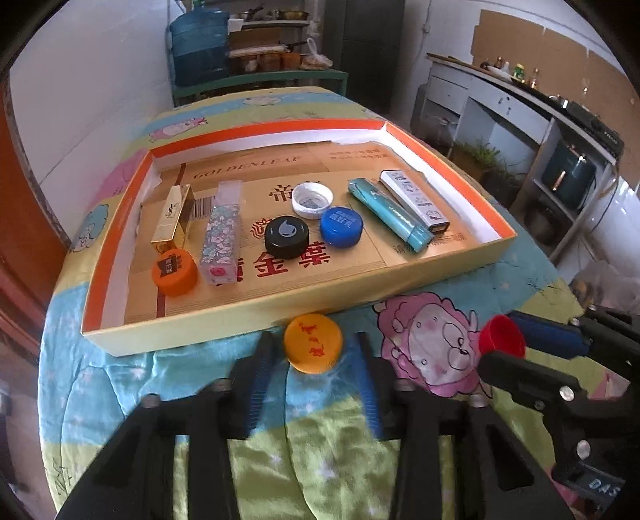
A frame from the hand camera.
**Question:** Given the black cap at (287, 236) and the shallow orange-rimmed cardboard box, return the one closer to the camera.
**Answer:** The shallow orange-rimmed cardboard box.

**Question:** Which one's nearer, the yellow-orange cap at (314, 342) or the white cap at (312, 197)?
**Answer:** The yellow-orange cap.

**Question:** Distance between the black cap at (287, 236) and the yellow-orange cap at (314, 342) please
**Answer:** About 7.0 cm.

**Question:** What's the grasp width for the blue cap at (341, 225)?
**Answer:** About 3.0 cm.

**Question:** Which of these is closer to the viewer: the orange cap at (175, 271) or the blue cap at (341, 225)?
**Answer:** The orange cap.

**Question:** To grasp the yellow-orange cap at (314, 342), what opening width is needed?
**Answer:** About 2.9 cm.

